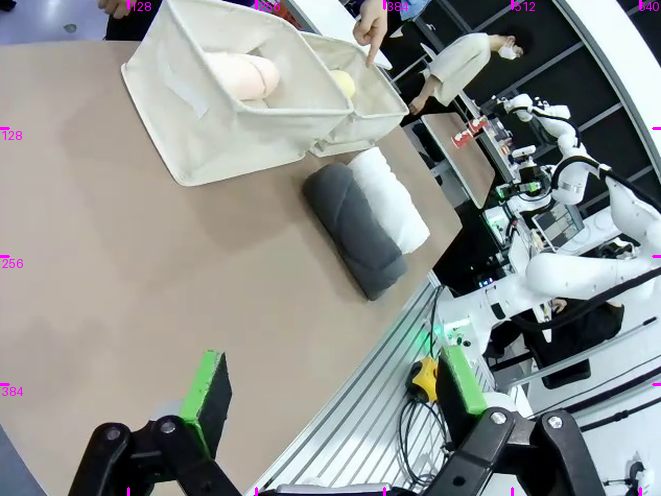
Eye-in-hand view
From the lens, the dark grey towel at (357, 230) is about 57 centimetres away.
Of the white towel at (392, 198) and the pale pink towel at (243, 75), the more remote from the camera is the white towel.
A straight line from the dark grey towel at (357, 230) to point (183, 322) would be 30 centimetres long.
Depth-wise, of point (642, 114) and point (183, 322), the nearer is point (183, 322).
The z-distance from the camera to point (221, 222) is 46 centimetres.
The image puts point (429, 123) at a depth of 193 centimetres.
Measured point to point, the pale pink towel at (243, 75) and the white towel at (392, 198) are 34 centimetres apart.
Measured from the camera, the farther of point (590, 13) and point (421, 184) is point (590, 13).
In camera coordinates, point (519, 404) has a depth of 113 centimetres.
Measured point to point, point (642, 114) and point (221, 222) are 445 centimetres apart.
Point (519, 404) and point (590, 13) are 422 centimetres apart.
